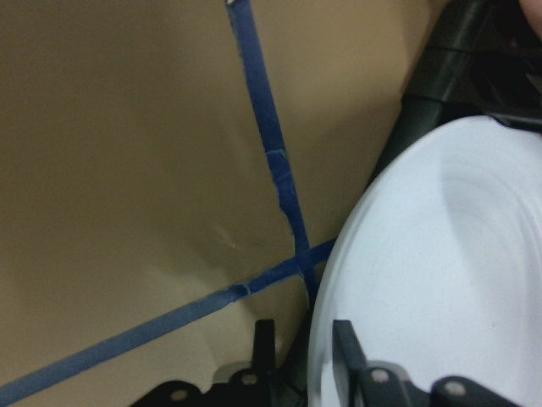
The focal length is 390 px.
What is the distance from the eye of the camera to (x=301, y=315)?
208 mm

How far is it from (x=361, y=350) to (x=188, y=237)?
0.285 ft

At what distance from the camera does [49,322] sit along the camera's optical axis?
159mm

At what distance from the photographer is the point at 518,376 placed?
217 millimetres

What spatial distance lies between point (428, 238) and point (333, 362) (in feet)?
0.30

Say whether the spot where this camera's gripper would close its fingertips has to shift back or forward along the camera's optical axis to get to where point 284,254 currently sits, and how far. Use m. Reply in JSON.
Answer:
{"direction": "forward", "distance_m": 0.033}

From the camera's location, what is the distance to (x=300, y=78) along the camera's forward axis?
0.565ft

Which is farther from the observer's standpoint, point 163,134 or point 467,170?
point 467,170

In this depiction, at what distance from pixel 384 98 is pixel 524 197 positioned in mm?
92

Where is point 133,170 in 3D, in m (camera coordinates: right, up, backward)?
(-0.056, 0.014, -0.156)

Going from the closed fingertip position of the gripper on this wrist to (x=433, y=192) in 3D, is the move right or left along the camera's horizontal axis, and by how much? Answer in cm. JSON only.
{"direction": "right", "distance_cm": 6.1}

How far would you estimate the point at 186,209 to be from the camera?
0.17 meters

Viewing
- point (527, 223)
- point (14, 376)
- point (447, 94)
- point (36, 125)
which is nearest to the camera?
point (36, 125)

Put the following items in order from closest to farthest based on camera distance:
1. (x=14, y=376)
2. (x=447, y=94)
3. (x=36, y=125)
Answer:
(x=36, y=125), (x=14, y=376), (x=447, y=94)

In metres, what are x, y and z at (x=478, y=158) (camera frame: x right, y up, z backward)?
(0.096, 0.021, -0.183)

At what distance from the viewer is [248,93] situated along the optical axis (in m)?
0.17

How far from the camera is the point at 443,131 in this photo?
6.43 inches

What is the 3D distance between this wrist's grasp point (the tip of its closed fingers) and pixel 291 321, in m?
0.05

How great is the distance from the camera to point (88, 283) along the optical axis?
0.528 feet

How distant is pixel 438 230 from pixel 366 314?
0.06m

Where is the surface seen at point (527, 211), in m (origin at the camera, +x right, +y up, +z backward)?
(0.136, -0.003, -0.210)

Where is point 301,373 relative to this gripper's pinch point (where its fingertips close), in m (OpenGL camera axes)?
(0.002, -0.025, -0.032)

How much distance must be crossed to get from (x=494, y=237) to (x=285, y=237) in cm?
11.2

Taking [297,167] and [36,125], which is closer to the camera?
[36,125]

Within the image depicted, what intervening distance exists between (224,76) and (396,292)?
123 millimetres

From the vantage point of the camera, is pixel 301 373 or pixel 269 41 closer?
pixel 269 41

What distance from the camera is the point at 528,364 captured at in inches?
8.64
